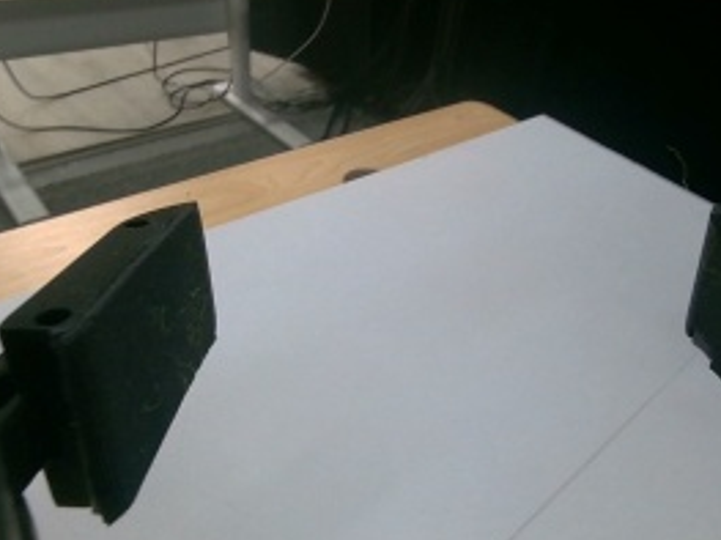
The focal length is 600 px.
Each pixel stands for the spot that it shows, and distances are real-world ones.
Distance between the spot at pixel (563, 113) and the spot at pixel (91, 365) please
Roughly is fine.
Approximately 1565 mm.
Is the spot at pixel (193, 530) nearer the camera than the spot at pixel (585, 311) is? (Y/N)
Y.
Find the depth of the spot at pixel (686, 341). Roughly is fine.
Approximately 406 mm.
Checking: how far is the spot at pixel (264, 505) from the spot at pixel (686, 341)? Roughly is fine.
Approximately 311 mm.
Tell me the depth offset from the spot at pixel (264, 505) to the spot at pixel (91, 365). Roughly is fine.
Approximately -215 mm.
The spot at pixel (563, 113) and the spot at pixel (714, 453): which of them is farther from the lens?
The spot at pixel (563, 113).
